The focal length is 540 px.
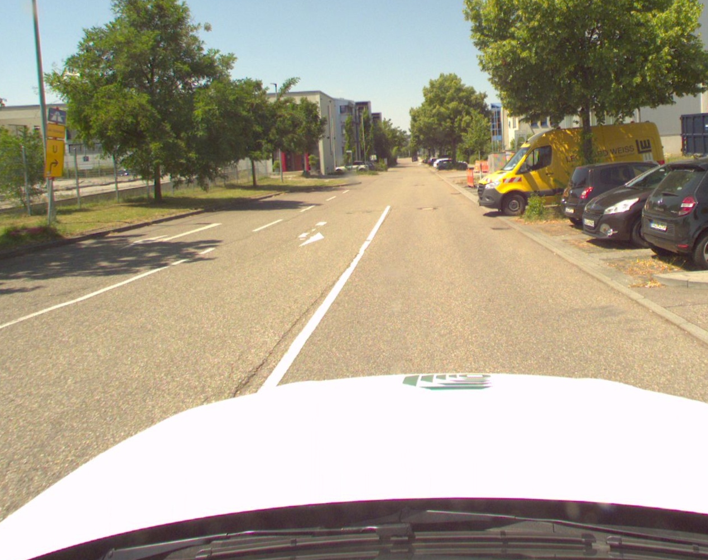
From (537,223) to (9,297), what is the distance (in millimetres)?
10869

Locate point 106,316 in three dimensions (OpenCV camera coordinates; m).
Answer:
(-2.84, 0.35, 7.14)

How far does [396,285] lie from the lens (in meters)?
7.68

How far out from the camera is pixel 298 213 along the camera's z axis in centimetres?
2144

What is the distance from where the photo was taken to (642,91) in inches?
440

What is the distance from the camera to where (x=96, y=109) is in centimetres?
2044

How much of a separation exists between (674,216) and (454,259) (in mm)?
3673

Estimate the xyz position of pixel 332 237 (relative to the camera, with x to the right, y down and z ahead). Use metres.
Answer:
(-0.47, -1.07, 13.71)

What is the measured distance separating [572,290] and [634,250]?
287 centimetres

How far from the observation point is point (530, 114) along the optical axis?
14.3m

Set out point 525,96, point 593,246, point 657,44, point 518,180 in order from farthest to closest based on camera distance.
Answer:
1. point 518,180
2. point 525,96
3. point 657,44
4. point 593,246

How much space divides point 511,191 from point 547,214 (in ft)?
7.49

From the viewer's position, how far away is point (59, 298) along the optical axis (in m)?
8.52

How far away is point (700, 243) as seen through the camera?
652 centimetres

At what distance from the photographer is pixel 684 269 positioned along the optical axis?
6.92m

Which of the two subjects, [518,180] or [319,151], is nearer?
[518,180]

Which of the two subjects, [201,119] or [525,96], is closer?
[525,96]

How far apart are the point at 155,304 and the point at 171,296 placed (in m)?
0.37

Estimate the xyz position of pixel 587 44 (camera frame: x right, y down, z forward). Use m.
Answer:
(6.05, -5.93, 12.51)

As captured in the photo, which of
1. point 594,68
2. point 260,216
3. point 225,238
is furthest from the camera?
point 260,216

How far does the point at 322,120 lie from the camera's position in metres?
62.0

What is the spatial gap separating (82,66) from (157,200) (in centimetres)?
697
